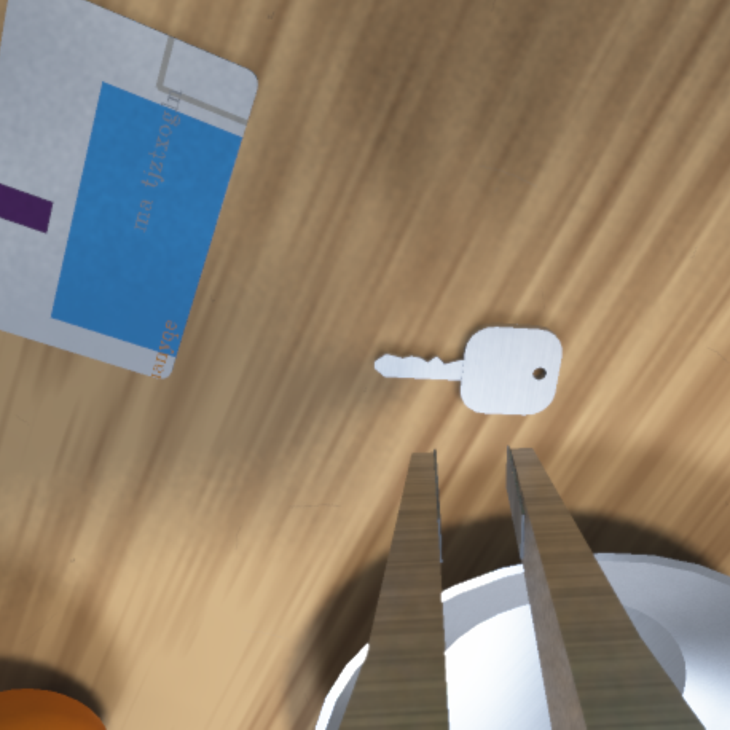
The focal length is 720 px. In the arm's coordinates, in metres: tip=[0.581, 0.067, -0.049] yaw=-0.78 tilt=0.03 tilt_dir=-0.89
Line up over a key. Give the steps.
Key: pixel (493, 368)
Where the gripper would land: (453, 373)
Error right in the image ≈ 0.011 m
Error up in the image ≈ 0.001 m
Image right, in the arm's axes = (cos(yaw), sin(yaw)) = (cos(-0.78), sin(-0.78)) = (0.711, -0.703)
Image up, in the arm's axes = (-sin(yaw), cos(yaw)) = (0.703, 0.711)
Move = error right × image right + error up × image up = 0.011 × (0.711, -0.703) + 0.001 × (0.703, 0.711) = (0.009, -0.007) m
New position = tip + move = (0.581, 0.067) + (0.009, -0.007) = (0.590, 0.060) m
Length of the move = √(0.009² + (-0.007)²) = 0.011 m
Lined up before moving (within 0.02 m)? 0.011 < 0.02, so yes
